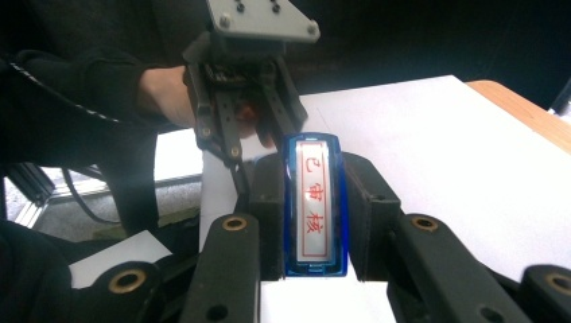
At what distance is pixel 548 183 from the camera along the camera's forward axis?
0.361 meters

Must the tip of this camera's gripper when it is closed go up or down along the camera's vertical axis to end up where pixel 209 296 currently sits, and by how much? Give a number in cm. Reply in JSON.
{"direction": "down", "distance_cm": 1.7}

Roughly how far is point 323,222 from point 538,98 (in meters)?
1.733

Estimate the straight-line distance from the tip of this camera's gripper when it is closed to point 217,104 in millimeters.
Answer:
108

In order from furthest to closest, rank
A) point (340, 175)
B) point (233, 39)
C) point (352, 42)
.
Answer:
point (352, 42)
point (233, 39)
point (340, 175)

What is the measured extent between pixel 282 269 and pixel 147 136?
0.394 meters

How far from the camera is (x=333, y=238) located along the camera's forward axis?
8.7 cm

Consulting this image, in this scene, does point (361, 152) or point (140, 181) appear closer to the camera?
point (361, 152)

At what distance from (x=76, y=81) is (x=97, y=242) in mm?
203

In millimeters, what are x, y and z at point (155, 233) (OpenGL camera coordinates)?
(-181, -102, -409)

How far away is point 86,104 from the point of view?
11.33 inches

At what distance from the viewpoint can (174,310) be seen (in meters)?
0.061

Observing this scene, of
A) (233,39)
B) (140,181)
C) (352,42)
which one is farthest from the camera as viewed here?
(352,42)

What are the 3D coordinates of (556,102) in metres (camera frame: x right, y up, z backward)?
(1.274, 0.272, -1.364)

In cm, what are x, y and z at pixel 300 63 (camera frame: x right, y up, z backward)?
(6.5, 39.3, -118.4)

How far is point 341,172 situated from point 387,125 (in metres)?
0.406

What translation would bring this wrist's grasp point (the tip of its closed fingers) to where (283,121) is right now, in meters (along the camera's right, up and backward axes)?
(-0.010, 0.034, -0.094)

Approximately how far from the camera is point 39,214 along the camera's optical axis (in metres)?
1.224

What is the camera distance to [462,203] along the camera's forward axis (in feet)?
1.127

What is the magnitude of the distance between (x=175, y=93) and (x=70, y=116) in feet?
0.455

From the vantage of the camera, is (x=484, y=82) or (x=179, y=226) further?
(x=484, y=82)

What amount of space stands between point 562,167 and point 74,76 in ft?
1.903

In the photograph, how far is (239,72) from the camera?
19.9cm

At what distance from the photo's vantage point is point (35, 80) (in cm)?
27.8

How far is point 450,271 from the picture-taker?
0.055 metres

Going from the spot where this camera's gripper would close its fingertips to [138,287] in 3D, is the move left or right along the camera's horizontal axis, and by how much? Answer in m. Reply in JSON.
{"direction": "left", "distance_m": 0.037}

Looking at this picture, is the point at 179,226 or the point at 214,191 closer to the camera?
the point at 214,191
